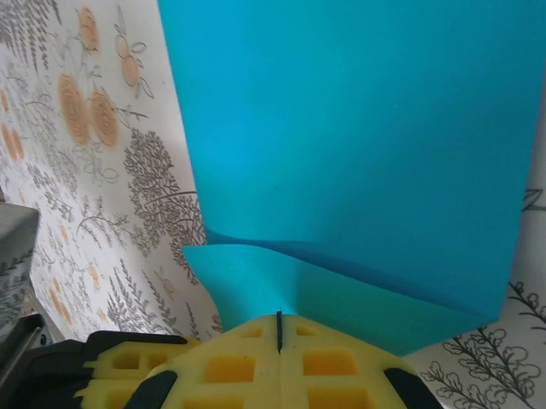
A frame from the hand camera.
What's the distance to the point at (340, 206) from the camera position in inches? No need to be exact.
3
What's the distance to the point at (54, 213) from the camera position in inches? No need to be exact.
12
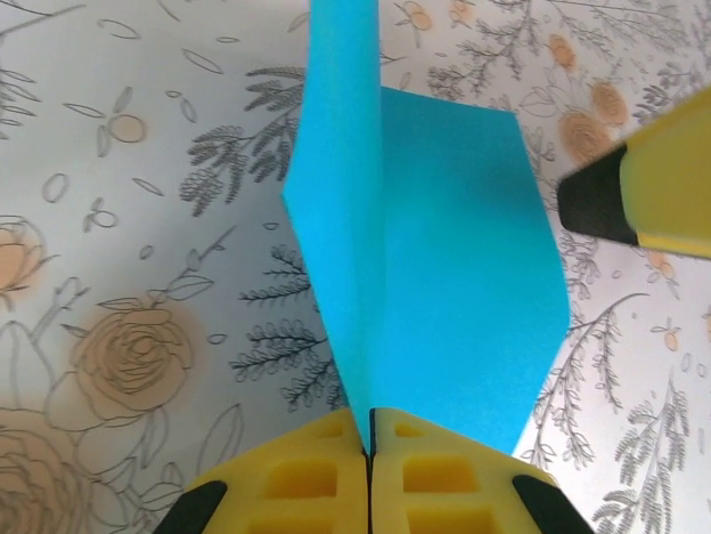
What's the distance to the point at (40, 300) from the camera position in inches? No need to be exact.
4
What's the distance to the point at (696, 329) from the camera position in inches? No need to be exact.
8
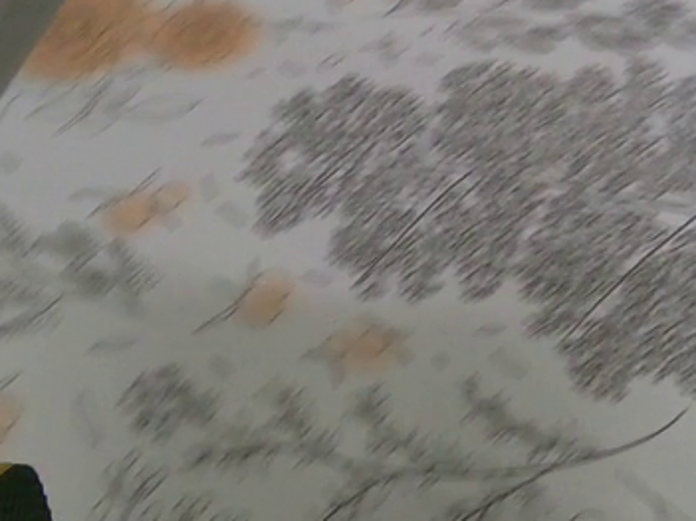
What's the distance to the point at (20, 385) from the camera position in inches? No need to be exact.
8
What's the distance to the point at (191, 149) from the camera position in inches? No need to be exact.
9
